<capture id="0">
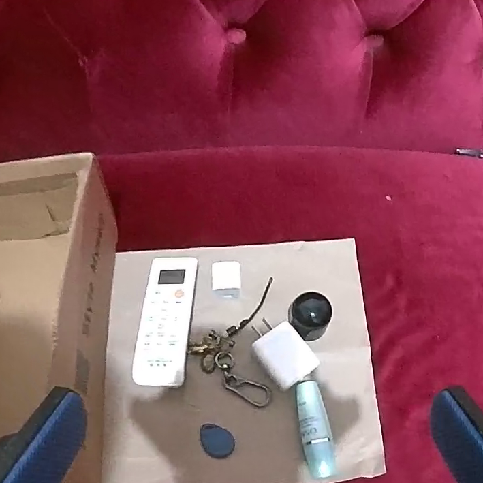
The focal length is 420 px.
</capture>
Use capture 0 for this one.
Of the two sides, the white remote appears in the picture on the left.
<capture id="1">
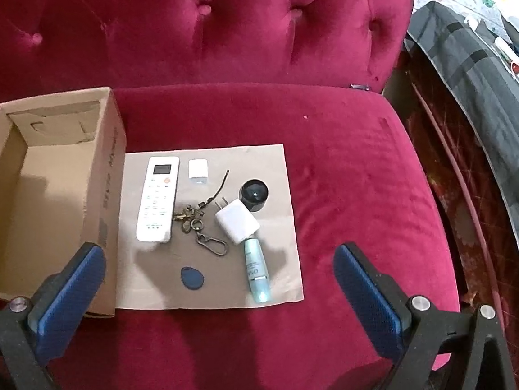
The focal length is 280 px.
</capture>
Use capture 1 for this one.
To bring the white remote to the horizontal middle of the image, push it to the right.
